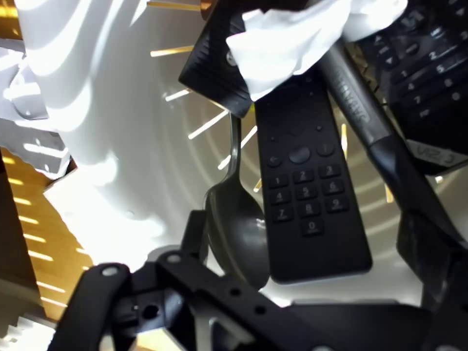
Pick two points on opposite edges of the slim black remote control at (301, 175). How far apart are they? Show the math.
Actual size ~ 3.9 cm
Endpoints: (262, 181), (347, 169)
Size in the image = sqrt((347 - 262)**2 + (181 - 169)**2) = 86 px
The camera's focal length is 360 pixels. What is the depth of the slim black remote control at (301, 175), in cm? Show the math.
Distance from the camera = focal length * actual size / size in the image = 360 * 3.9 / 86 = 16.3 cm
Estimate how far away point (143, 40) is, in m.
0.22
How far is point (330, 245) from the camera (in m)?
0.15
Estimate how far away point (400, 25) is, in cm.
16.3
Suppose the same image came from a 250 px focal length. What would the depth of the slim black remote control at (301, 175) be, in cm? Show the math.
Distance from the camera = focal length * actual size / size in the image = 250 * 3.9 / 86 = 11.3 cm
